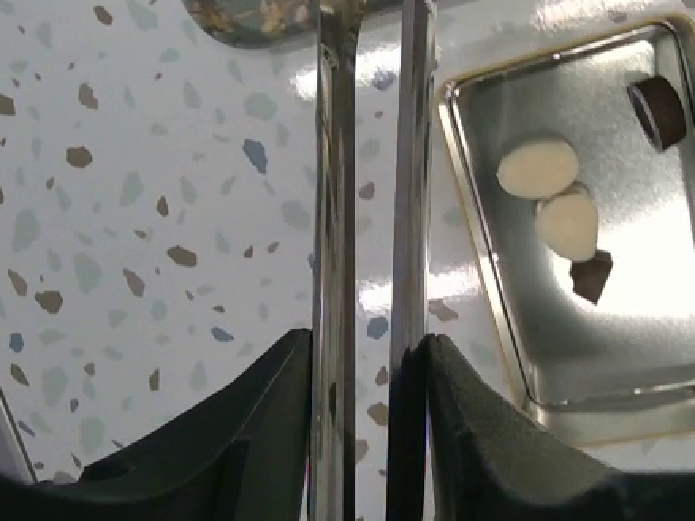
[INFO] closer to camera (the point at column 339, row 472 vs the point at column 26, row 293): point at column 339, row 472
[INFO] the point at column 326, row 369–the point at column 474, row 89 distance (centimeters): 22
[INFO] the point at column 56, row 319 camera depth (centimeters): 45
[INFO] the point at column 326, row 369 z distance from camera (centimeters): 14
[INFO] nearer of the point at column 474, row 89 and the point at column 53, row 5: point at column 474, row 89
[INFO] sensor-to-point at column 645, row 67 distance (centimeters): 29
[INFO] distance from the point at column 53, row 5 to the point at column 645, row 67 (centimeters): 34
